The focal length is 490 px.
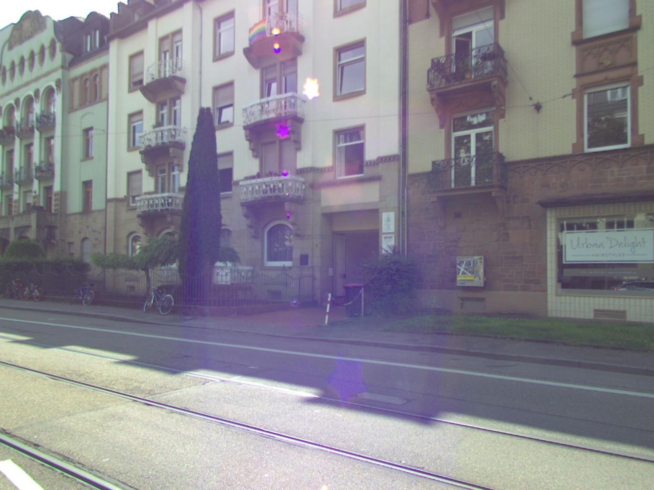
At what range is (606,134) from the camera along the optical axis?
2068 cm

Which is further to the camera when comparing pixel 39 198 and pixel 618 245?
pixel 39 198

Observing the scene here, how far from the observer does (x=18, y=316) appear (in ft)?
54.9

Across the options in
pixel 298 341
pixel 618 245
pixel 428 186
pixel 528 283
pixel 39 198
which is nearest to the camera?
pixel 298 341

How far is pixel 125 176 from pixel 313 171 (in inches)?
561

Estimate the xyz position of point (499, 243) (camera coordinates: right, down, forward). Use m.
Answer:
(5.79, -0.05, 17.23)

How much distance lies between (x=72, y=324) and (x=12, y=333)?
8.07 ft

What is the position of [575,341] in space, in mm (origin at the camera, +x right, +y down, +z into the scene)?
(5184, 1987, 10777)

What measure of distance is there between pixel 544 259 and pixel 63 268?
24.4 metres

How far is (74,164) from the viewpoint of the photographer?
106ft

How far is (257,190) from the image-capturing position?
21258 mm

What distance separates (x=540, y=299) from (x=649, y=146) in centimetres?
528

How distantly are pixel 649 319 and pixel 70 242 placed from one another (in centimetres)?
3174

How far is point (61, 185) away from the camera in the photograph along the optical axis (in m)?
32.4

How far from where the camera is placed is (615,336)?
10996mm

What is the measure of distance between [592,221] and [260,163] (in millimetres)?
13521

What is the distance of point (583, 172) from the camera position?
52.5 feet

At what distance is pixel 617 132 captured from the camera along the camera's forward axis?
1844 cm

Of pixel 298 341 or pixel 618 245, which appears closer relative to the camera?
pixel 298 341

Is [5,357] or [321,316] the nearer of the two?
[5,357]

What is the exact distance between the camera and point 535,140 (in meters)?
16.8

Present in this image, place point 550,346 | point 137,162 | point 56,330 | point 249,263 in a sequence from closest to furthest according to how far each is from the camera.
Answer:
point 550,346 → point 56,330 → point 249,263 → point 137,162

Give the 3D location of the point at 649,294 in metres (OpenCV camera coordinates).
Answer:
(9.18, 1.39, 14.89)
